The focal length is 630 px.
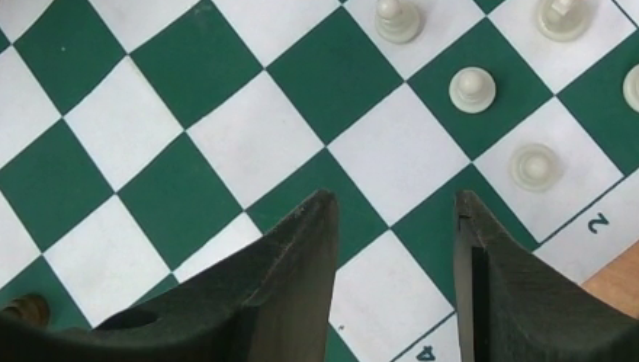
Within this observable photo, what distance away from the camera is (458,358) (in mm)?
215

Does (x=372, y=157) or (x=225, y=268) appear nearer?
(x=225, y=268)

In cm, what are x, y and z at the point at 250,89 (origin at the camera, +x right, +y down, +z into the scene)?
(-2.4, -3.4, 23.5)

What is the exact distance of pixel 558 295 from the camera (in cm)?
8.2

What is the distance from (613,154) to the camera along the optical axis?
0.200 meters

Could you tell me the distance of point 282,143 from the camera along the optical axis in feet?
0.760

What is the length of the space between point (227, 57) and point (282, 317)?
160 millimetres

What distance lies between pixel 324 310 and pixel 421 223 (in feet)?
0.303

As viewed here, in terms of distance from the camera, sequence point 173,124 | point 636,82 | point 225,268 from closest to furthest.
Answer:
point 225,268, point 636,82, point 173,124

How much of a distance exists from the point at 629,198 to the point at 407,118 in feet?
0.266

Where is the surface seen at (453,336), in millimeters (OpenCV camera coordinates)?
(47, 53, 216)

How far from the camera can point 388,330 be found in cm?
22.2

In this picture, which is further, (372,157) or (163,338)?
(372,157)

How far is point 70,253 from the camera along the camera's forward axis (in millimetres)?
254

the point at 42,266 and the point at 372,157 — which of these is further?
the point at 42,266

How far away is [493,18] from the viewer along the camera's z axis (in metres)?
0.211

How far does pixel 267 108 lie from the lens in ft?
0.765

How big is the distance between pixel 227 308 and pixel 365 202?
0.144 metres

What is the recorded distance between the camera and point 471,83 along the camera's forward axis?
205mm

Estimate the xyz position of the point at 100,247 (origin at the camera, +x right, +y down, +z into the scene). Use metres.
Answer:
(-0.080, 0.024, 0.251)

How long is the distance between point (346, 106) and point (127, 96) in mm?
85

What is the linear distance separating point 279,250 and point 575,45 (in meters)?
0.147

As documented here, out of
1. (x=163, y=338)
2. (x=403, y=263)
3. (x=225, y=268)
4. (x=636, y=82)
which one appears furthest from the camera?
(x=403, y=263)
